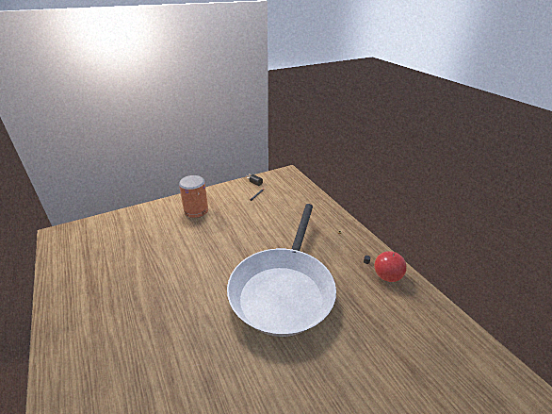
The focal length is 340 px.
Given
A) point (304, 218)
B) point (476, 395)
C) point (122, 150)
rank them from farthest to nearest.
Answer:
point (122, 150) > point (304, 218) > point (476, 395)

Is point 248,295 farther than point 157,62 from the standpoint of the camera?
No

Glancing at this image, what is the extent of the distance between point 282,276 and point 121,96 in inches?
30.95

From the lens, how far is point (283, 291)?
79.6cm

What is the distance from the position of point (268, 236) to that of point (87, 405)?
21.44 inches

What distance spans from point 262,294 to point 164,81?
794mm

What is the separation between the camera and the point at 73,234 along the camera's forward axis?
0.961 m

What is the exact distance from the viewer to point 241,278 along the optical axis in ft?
2.646

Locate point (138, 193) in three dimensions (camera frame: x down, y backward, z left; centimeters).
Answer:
(-5.0, -130.9, 53.0)

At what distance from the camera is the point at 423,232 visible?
7.391ft

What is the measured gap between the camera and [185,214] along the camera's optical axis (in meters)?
1.031

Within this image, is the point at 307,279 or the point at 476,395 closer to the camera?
the point at 476,395

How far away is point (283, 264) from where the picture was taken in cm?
85.7

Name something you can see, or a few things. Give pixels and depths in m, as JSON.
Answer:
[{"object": "pan", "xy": [283, 289], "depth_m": 0.803}, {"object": "can", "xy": [193, 196], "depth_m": 0.976}]

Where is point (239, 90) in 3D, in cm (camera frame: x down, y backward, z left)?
(-44.1, -128.3, 13.7)

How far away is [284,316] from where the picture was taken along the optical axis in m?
0.742

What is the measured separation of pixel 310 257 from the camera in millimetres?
833

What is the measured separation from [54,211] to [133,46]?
0.631 metres
